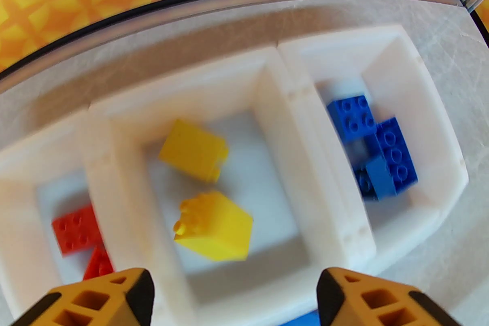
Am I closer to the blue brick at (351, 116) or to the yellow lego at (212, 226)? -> the yellow lego
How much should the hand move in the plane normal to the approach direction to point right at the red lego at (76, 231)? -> left: 11.4 centimetres, then down: 6.3 centimetres
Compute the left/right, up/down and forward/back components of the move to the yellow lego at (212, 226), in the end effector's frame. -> left: 0.2 centimetres, then down: 3.3 centimetres, then forward: 5.7 centimetres
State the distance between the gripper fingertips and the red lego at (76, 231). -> 15.0 centimetres
